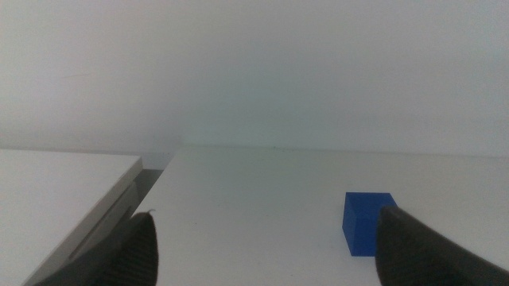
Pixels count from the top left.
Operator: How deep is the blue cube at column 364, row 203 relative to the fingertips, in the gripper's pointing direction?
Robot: Still 25.1 centimeters.
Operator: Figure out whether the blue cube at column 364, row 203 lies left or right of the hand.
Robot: Right for the blue cube at column 364, row 203.
